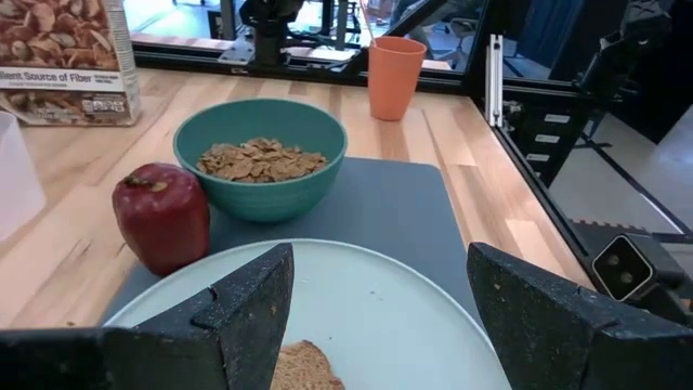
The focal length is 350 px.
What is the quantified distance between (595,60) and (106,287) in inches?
30.57

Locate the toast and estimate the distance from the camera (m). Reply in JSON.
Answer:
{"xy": [306, 366], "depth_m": 0.210}

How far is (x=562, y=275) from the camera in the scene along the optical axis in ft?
1.033

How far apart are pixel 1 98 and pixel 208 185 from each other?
33.4 cm

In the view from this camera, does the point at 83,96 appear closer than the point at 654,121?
Yes

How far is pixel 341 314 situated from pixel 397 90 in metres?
0.340

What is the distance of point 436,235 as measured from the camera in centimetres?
33.7

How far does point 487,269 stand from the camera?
0.093 m

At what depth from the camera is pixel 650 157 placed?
96.19 inches

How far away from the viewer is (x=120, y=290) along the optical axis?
25.8 cm

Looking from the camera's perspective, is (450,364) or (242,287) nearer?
(242,287)

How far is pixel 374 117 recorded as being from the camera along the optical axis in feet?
1.732

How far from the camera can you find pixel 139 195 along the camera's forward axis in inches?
8.96

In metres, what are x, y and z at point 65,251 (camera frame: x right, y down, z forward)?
(-0.232, 0.043, 0.283)

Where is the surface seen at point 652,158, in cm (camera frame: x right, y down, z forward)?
(211.8, -27.9, 243.0)

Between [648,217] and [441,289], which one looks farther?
[648,217]

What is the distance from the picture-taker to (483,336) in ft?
0.783

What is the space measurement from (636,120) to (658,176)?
31.04 inches
